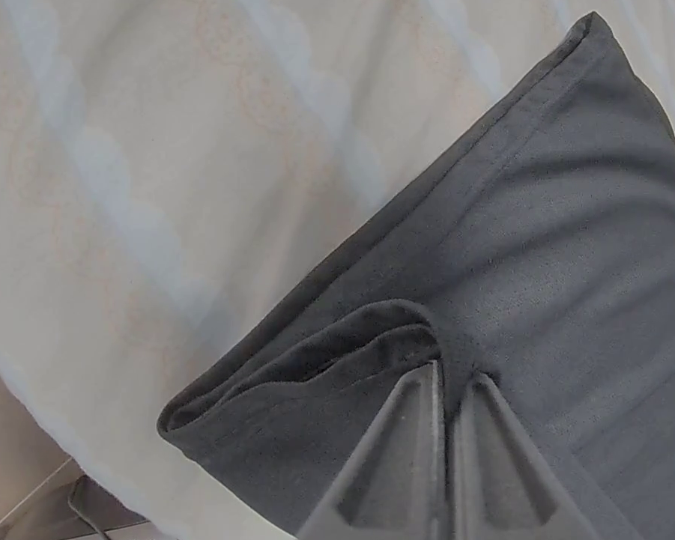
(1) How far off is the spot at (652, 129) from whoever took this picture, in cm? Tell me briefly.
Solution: Relative to the camera, the spot at (652, 129) sits at a depth of 17.6 cm.
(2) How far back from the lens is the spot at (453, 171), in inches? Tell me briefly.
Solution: Seen from the camera, the spot at (453, 171) lies at a depth of 5.9 in.
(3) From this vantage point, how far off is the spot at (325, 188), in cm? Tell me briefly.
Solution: The spot at (325, 188) has a depth from the camera of 14.2 cm.
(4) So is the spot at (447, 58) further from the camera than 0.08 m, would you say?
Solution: yes
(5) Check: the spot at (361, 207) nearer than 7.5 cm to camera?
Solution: no
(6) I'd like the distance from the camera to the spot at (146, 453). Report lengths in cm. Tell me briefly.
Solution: Measured from the camera, the spot at (146, 453) is 14.0 cm away.
